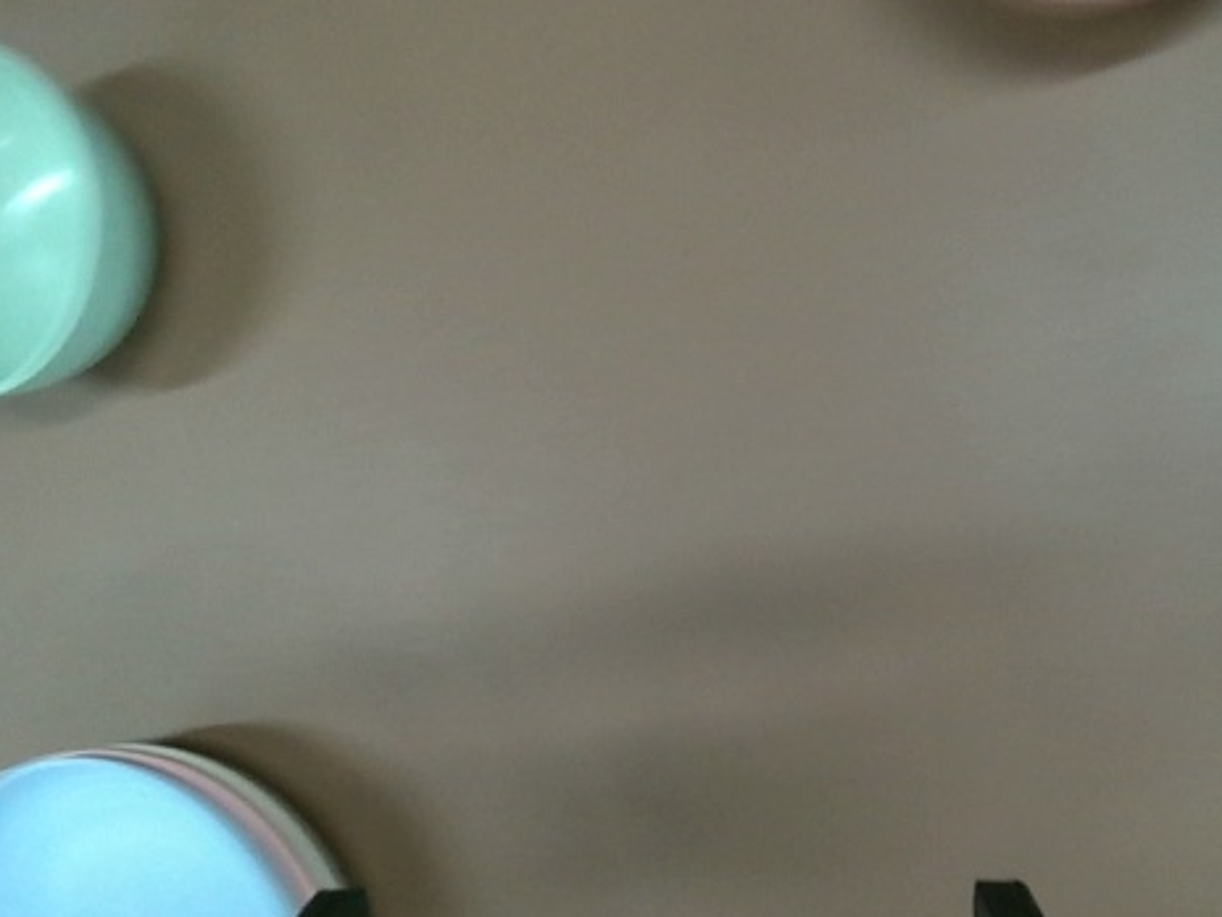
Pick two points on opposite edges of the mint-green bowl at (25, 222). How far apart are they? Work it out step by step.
Physical size ≈ 11.9 cm
Edges: (23, 61), (23, 391)
Size in pixels = 391 − 61 = 330 px
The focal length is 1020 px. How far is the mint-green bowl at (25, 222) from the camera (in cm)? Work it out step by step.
Depth = focal length × physical size / size in pixels = 1020 × 11.9 / 330 = 36.8 cm
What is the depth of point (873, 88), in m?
0.352
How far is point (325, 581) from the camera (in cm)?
41.6
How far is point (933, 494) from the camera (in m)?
0.357
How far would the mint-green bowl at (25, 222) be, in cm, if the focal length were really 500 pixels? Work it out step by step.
Depth = focal length × physical size / size in pixels = 500 × 11.9 / 330 = 18.0 cm
